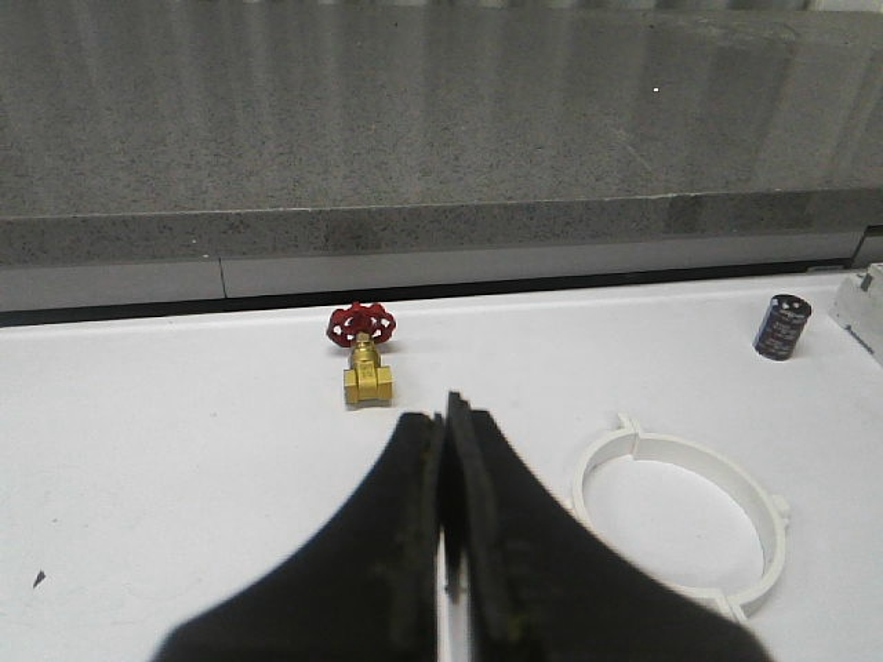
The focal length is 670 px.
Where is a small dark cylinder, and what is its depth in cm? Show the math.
Position in the image: (787, 317)
Edge pixels: (767, 357), (795, 297)
Apparent size = √((795 − 767)² + (357 − 297)²) = 66 px
True size ≈ 5.2 cm
Distance from the camera = focal length × true size ÷ apparent size = 670 × 5.2 ÷ 66 = 52.8 cm
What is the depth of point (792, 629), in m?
0.362
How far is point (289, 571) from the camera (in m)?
0.070
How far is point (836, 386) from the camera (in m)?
0.515
